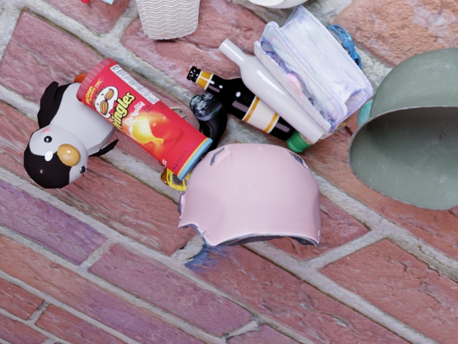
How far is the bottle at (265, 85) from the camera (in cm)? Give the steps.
Edges: (223, 42), (316, 142)
Physical span parallel to the image plane ≈ 20.0 cm
Span in the image = √((316 - 223)² + (142 - 42)²) = 137 px
Focal length ≈ 670 px
Depth = focal length × physical span / span in the image = 670 × 20.0 / 137 = 97.8 cm
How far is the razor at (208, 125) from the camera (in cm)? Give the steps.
Edges: (195, 95), (216, 147)
Physical span parallel to the image plane ≈ 9.3 cm
Span in the image = √((216 - 195)² + (147 - 95)²) = 56 px
Depth = focal length × physical span / span in the image = 670 × 9.3 / 56 = 111.3 cm
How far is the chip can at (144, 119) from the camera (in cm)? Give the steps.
Edges: (88, 72), (199, 160)
Physical span parallel to the image plane ≈ 22.5 cm
Span in the image = √((199 - 88)² + (160 - 72)²) = 142 px
Depth = focal length × physical span / span in the image = 670 × 22.5 / 142 = 106.2 cm
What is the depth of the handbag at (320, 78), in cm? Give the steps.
Edges: (269, 22), (350, 116)
Physical span parallel to the image plane ≈ 16.6 cm
Span in the image = √((350 - 269)² + (116 - 22)²) = 124 px
Depth = focal length × physical span / span in the image = 670 × 16.6 / 124 = 89.7 cm
